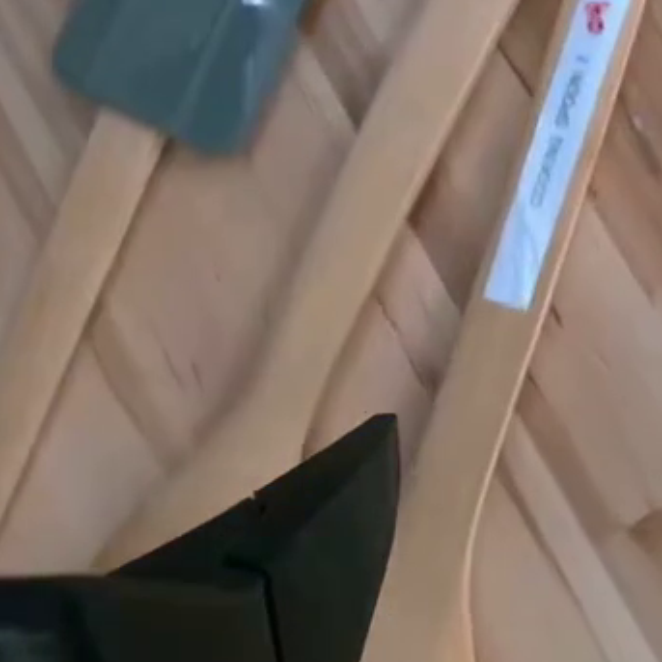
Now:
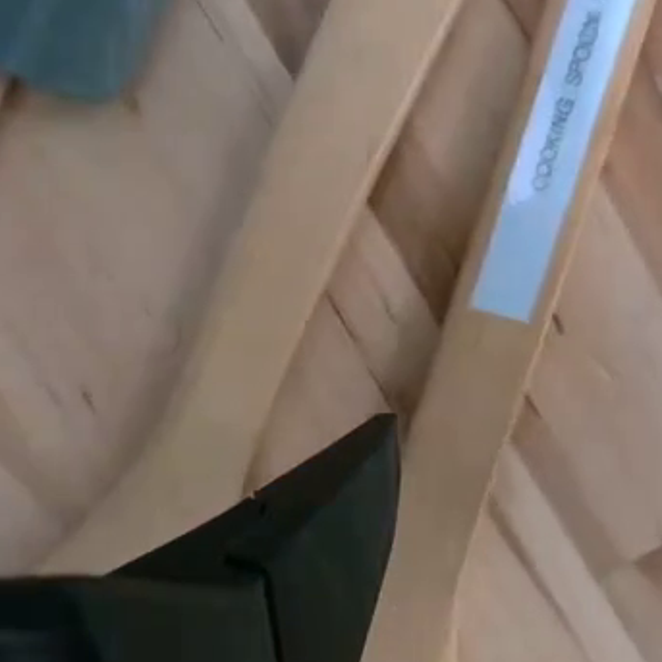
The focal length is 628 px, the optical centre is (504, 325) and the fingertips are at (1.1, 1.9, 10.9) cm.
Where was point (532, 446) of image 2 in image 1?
[534, 417]
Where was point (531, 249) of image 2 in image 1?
[531, 253]
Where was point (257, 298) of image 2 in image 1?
[323, 293]
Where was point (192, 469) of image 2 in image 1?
[264, 431]
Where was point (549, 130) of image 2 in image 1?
[543, 159]
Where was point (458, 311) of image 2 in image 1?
[474, 303]
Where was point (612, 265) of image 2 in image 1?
[601, 269]
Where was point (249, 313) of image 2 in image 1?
[317, 304]
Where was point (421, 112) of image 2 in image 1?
[451, 154]
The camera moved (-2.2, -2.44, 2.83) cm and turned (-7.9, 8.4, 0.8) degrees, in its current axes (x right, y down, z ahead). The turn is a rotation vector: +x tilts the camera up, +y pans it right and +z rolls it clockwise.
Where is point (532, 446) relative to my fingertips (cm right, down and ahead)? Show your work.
Same point in image 1: (534, 417)
Lens distortion: small
Corrected for the turn = (534, 417) rotated by (7.9, -8.4, -0.8) degrees = (442, 330)
Disparity in y = 330 - 446 = -116 px
Pixels from centre = 330 - 325 = 5 px
Depth = (focal length × move down - pixels from centre × move ahead) / disparity = (628 × (-2.44) - 5 × 2.83) / (-116) = (-1532.32 - 14.15) / (-116) = -1546.47 / (-116) = 13.3 cm
Right of the camera = (x - centre x) × depth / focal length = (532 - 504) × 13.3 / 628 = 0.6 cm
Down from the camera = (y - centre y) × depth / focal length = (446 - 325) × 13.3 / 628 = 2.6 cm
From the fingertips = (right, down, depth) - fingertips = (0.6, 2.6, 13.3) - (1.1, 1.9, 10.9) = (-0.5, 0.7, 2.4) cm
Would the fingertips close on that exact spot? no
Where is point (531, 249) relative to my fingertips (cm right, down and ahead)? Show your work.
Same point in image 1: (531, 253)
Lens distortion: small
Corrected for the turn = (531, 253) rotated by (7.9, -8.4, -0.8) degrees = (436, 163)
Disparity in x = 436 - 531 = -95 px
Pixels from centre = 436 - 504 = -68 px
Depth = (focal length × move right - pixels from centre × move ahead) / disparity = (628 × (-2.2) - (-68) × 2.83) / (-95) = (-1381.6 - (-192.44)) / (-95) = -1189.16 / (-95) = 12.5 cm
Right of the camera = (x - centre x) × depth / focal length = (531 - 504) × 12.5 / 628 = 0.5 cm
Down from the camera = (y - centre y) × depth / focal length = (249 - 325) × 12.5 / 628 = -1.5 cm
From the fingertips = (right, down, depth) - fingertips = (0.5, -1.5, 12.5) - (1.1, 1.9, 10.9) = (-0.6, -3.4, 1.6) cm
Would the fingertips close on that exact spot? no
